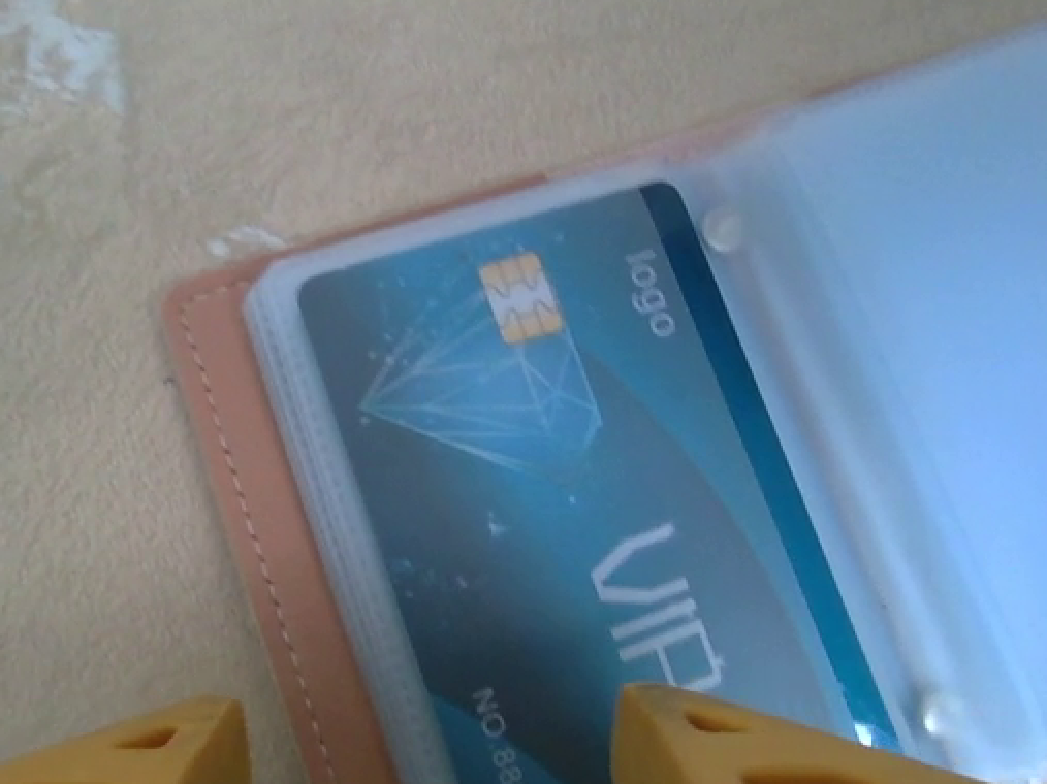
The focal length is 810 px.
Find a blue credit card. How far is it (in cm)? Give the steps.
Pixel: (587, 512)
Opposite edges: (405, 625), (795, 489)
Size in pixels = √((795 − 405)² + (625 − 489)²) = 413 px
Physical size ≈ 5.4 cm
Distance from the camera = focal length × physical size ÷ size in pixels = 810 × 5.4 ÷ 413 = 10.6 cm
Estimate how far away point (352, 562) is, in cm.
9.7
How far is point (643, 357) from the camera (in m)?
0.104
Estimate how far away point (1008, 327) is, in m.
0.113
